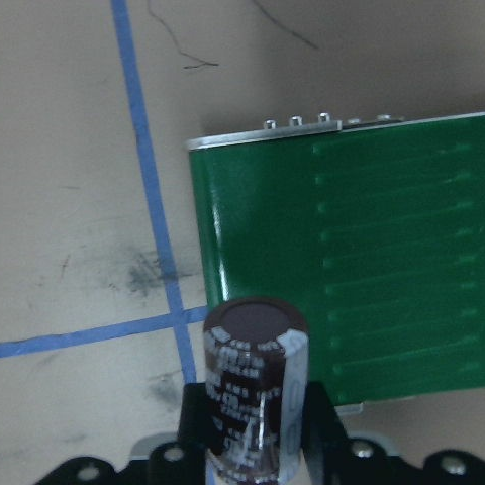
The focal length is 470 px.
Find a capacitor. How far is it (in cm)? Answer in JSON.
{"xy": [257, 351], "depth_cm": 12.6}
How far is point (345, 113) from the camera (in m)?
0.31
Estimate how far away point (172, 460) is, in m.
0.11
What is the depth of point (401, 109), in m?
0.31
